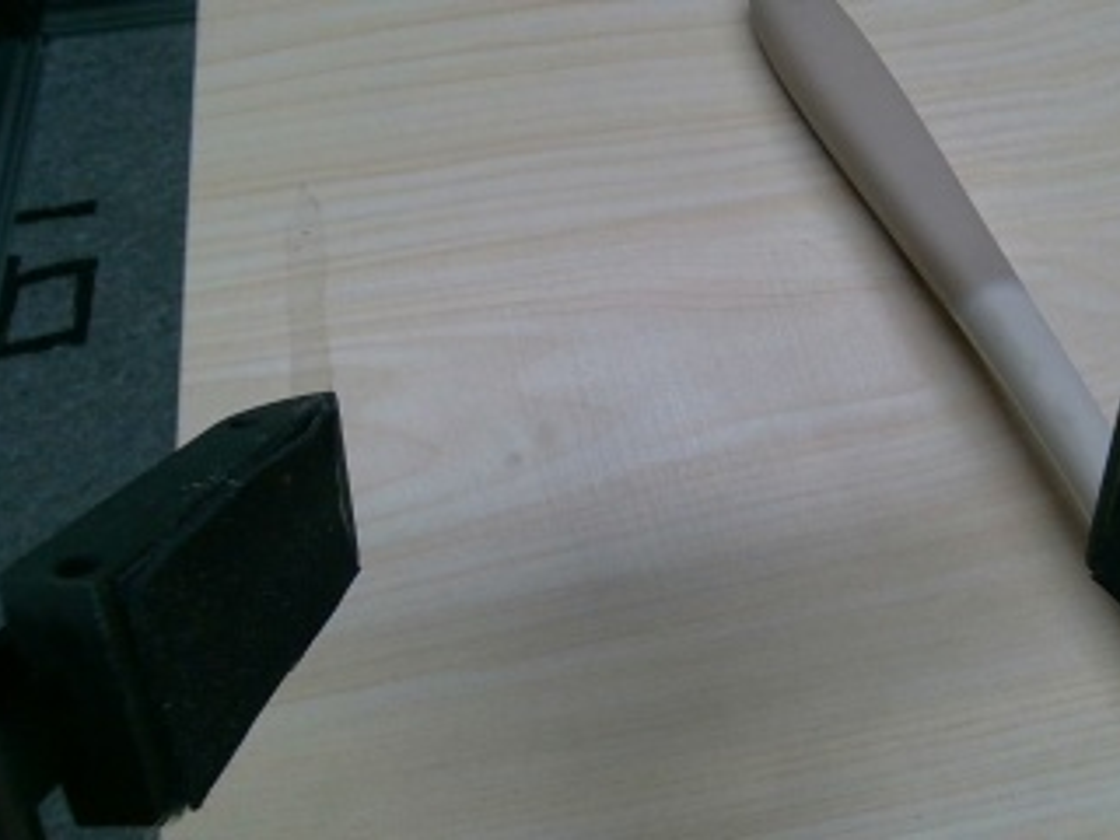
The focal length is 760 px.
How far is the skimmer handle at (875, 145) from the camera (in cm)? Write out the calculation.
True span: about 2.1 cm
Opposite edges: (842, 168), (918, 117)
Span in the image = sqrt((918 - 842)^2 + (168 - 117)^2) = 92 px
Depth = focal length * true span / span in the image = 760 * 2.1 / 92 = 17.3 cm
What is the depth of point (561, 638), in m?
0.159
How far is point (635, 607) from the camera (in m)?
0.161
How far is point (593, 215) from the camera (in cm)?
19.7
